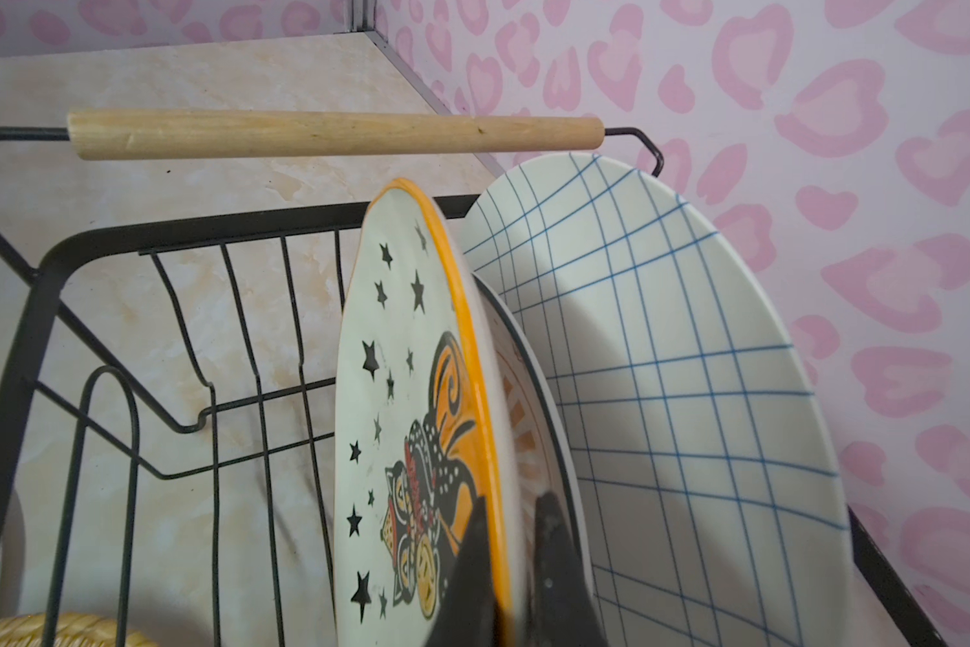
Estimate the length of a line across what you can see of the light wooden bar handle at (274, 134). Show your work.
Physical size ≈ 24.4 cm
Edges: (69, 134), (603, 134)
Apparent size = 603 − 69 = 534 px
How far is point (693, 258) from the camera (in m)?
0.145
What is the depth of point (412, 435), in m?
0.155
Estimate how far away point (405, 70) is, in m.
0.649
